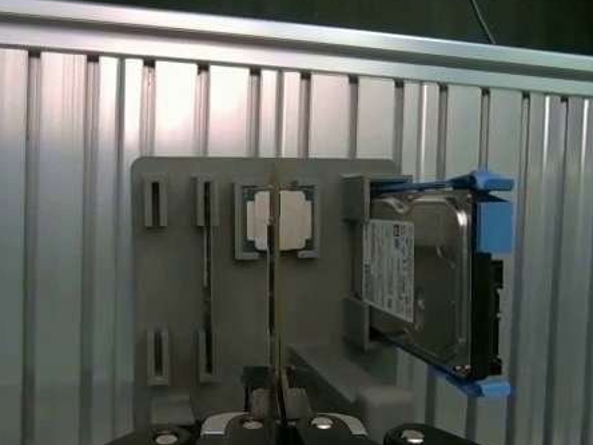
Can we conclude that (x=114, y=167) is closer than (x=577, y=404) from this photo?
Yes

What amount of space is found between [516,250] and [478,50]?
175 millimetres

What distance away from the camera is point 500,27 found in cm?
143.9

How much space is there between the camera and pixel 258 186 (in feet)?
1.263

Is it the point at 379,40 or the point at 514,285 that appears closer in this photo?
the point at 379,40

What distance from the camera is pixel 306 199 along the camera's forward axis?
39.5cm

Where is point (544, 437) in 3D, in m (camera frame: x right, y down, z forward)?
(0.221, 0.193, 0.487)

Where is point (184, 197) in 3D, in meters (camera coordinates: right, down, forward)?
(-0.081, -0.018, 0.378)

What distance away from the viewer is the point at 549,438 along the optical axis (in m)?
0.489

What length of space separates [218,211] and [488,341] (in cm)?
19.0

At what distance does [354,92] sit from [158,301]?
0.224 meters

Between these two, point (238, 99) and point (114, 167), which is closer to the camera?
point (114, 167)

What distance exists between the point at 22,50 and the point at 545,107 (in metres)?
0.431

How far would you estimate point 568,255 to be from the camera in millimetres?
489

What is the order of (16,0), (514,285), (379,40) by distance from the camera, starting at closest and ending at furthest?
(16,0) < (379,40) < (514,285)

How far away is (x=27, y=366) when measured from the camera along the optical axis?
359 millimetres

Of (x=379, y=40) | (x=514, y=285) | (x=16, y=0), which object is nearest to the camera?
(x=16, y=0)

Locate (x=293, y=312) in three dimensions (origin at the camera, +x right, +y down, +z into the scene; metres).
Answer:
(-0.003, 0.068, 0.405)

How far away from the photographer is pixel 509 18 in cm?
144.7

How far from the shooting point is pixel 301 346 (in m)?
0.405

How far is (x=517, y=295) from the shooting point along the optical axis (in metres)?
0.475

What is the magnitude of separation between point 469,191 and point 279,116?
0.177 meters

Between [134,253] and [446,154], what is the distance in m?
0.266
